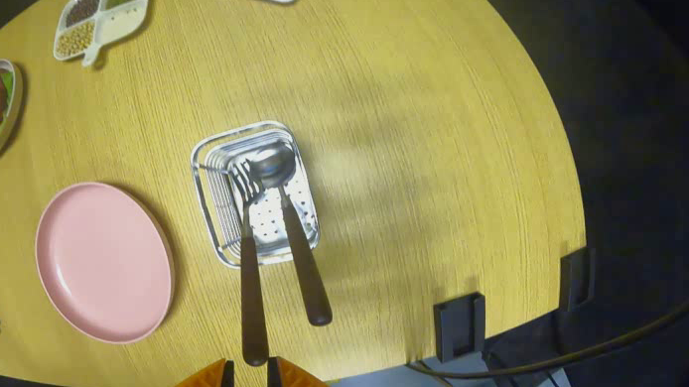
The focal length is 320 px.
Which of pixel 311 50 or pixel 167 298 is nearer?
pixel 167 298

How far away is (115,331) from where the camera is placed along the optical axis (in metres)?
0.26

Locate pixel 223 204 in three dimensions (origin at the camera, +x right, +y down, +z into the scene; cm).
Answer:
(-11.6, 1.2, 29.3)

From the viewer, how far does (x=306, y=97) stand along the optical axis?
306mm

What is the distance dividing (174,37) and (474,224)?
1.332ft

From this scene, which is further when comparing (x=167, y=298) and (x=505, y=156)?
(x=505, y=156)

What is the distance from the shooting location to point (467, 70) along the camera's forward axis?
321 millimetres

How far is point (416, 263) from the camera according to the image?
0.30 m

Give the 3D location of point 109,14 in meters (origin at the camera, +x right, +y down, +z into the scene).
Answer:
(-0.277, -0.297, 0.272)

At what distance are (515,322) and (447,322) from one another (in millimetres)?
116

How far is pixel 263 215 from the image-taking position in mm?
294

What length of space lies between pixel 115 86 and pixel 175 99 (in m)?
0.09

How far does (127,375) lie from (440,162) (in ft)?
1.55

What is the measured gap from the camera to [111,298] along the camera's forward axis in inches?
10.82

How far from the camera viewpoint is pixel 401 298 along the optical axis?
0.30 metres

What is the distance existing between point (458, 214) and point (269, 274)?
201 mm

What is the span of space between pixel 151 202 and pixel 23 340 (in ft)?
1.26

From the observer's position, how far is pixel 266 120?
30.1 cm

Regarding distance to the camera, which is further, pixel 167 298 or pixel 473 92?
pixel 473 92

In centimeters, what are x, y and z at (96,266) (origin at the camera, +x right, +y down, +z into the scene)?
(-27.9, 9.2, 27.6)

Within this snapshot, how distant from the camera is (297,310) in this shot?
0.29 m
